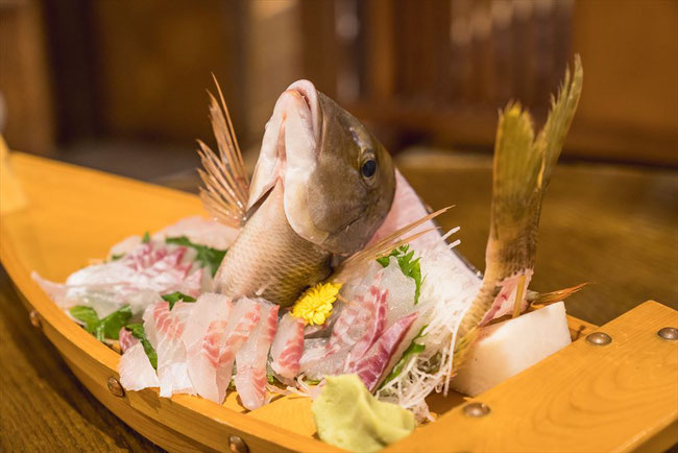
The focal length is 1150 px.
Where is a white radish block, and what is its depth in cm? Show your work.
Location: (512, 349)
Edges: (452, 386), (564, 315)
Apparent size = √((564 − 452)² + (386 − 315)²) = 133 px
Real size ≈ 6.7 cm
Depth = focal length × real size / apparent size = 1150 × 6.7 / 133 = 57.9 cm
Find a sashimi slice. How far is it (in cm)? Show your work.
Location: (256, 358)
Edges: (245, 406), (268, 302)
Apparent size = √((268 − 245)² + (406 − 302)²) = 107 px
Real size ≈ 5.6 cm
Depth = focal length × real size / apparent size = 1150 × 5.6 / 107 = 60.2 cm
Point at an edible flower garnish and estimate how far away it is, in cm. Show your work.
Location: (316, 303)
Edges: (298, 317), (340, 283)
Apparent size = √((340 − 298)² + (317 − 283)²) = 54 px
Real size ≈ 2.9 cm
Depth = focal length × real size / apparent size = 1150 × 2.9 / 54 = 61.8 cm
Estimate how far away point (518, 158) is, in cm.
50.6
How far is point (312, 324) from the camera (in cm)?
61.8
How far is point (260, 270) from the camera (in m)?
0.627
